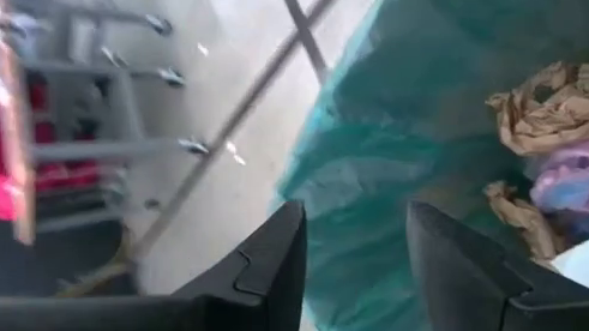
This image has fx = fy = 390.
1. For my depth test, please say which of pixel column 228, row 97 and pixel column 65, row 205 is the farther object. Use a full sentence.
Between pixel column 228, row 97 and pixel column 65, row 205, the object deeper in the scene is pixel column 65, row 205.
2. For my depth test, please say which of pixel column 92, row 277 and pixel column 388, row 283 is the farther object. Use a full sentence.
Between pixel column 92, row 277 and pixel column 388, row 283, the object deeper in the scene is pixel column 92, row 277.
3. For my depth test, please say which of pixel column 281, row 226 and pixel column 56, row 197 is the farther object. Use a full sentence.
Between pixel column 281, row 226 and pixel column 56, row 197, the object deeper in the scene is pixel column 56, row 197.
